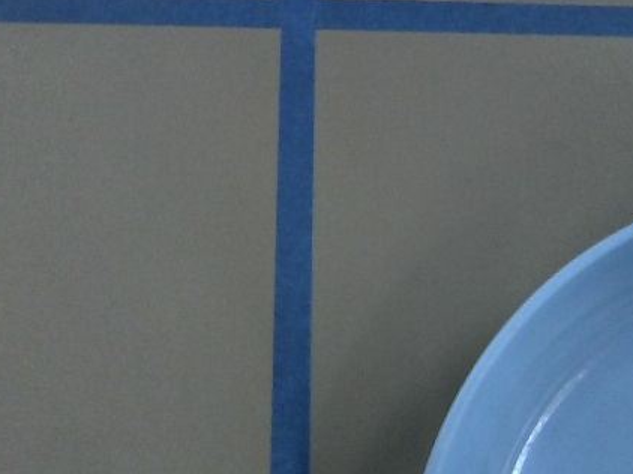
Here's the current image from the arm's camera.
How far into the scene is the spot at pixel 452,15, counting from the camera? About 0.203 m
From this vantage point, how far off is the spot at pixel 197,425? About 0.180 m
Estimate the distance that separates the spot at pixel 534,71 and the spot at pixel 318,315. About 0.093 m
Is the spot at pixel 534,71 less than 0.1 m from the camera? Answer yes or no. No
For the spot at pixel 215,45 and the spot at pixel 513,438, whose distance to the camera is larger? The spot at pixel 215,45
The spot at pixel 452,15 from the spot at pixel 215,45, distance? About 0.069 m
